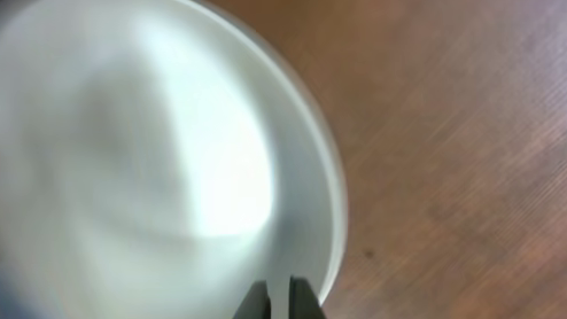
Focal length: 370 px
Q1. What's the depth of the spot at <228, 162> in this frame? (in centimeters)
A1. 20.8 centimeters.

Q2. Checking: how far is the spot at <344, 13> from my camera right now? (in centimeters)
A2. 17.5 centimeters.

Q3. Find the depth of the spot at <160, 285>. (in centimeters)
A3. 23.9 centimeters.

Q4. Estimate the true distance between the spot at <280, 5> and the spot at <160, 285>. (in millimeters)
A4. 185 millimeters.

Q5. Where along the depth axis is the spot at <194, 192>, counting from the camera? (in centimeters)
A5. 21.8 centimeters.

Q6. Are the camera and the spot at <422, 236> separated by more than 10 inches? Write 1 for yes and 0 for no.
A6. 0

